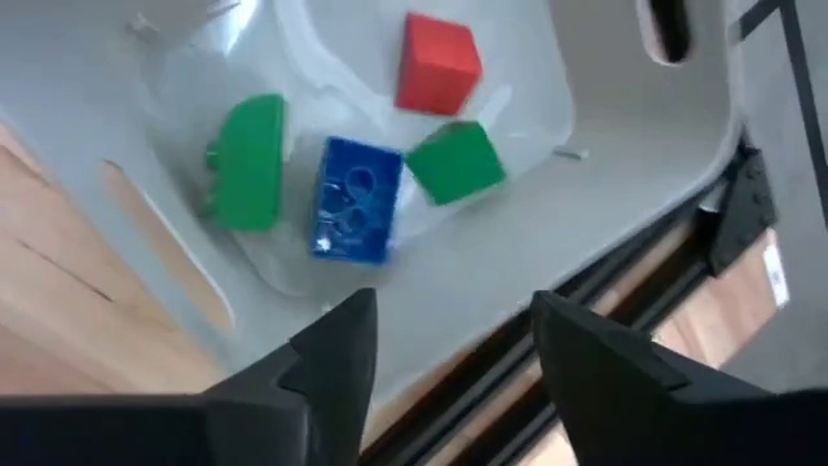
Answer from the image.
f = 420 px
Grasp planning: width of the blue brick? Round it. 3 cm.
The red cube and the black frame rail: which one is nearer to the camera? The red cube.
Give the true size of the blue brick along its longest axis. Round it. 5 cm.
